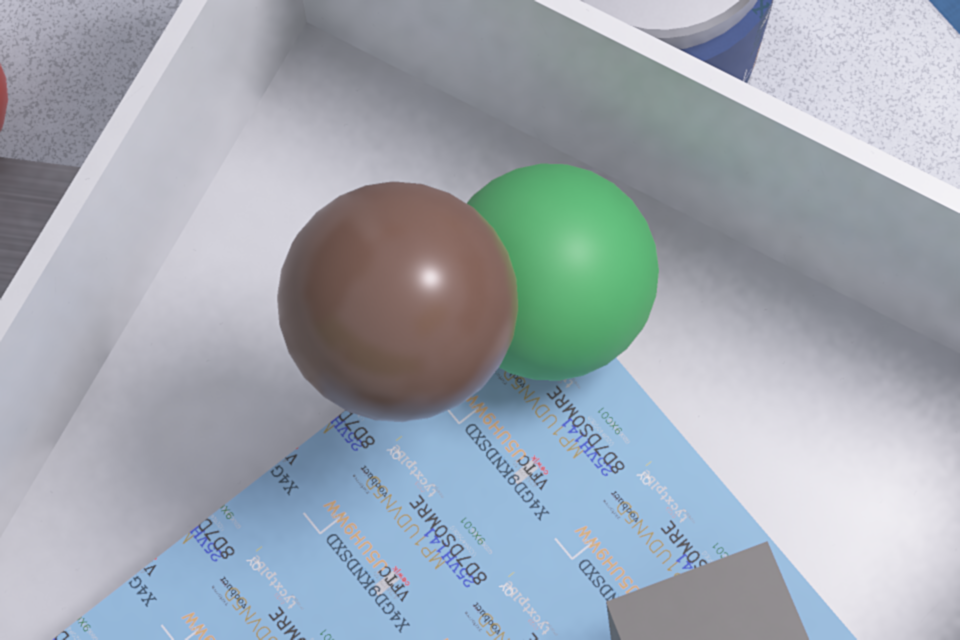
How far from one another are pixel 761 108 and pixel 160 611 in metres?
0.241

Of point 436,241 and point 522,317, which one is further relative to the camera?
point 522,317

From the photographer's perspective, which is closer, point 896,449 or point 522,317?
point 522,317

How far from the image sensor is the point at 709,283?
2.882ft

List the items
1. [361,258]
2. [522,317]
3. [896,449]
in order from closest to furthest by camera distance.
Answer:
[361,258] → [522,317] → [896,449]

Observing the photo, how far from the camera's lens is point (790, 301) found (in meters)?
0.877

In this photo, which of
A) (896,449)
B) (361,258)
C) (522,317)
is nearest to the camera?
(361,258)

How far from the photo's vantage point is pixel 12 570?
0.852m

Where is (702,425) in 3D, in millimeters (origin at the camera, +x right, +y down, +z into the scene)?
(72, 34, 865)

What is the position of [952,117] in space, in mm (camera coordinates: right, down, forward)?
(160, -68, 897)

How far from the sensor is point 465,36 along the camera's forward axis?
32.94 inches

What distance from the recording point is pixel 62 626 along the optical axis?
847 millimetres

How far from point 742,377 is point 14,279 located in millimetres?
248

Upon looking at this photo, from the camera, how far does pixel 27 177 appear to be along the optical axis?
890mm

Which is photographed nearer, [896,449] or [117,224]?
[117,224]

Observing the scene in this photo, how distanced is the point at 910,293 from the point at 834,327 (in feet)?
0.125

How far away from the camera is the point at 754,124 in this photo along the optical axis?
0.780 metres

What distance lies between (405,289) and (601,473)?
0.130 metres

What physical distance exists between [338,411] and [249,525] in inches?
2.23

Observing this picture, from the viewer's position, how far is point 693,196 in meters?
0.865

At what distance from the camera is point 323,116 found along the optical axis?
2.931ft

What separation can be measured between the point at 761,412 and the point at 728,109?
128 mm

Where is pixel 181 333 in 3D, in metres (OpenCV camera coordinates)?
(-0.098, 0.004, 0.873)
